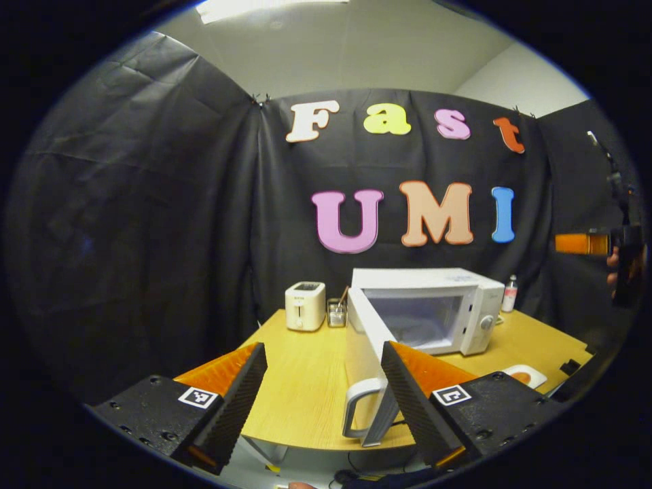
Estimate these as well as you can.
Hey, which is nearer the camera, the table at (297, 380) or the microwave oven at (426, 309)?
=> the table
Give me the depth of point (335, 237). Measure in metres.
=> 0.916m
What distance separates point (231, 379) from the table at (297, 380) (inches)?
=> 16.7in
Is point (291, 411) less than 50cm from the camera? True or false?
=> true
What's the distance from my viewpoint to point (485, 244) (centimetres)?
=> 78.1cm
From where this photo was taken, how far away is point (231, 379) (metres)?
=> 0.084m
